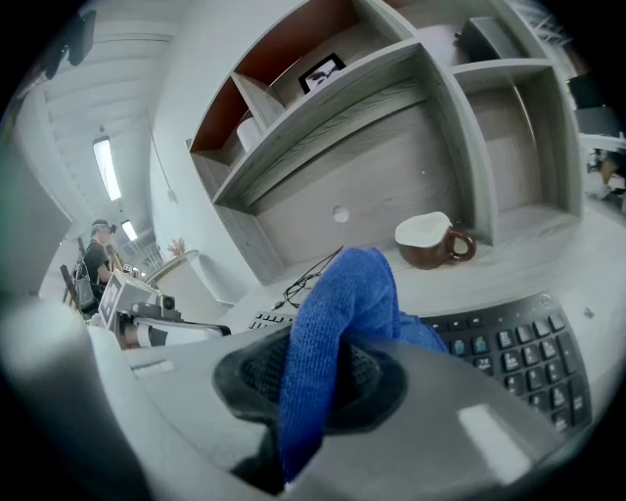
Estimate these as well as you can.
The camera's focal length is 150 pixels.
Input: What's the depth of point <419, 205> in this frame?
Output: around 0.298 m
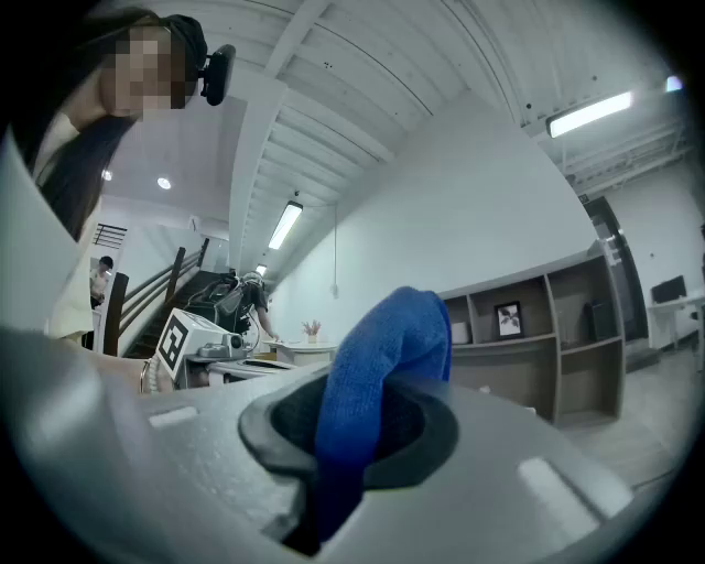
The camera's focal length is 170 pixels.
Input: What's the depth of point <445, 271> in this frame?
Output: around 0.876 m
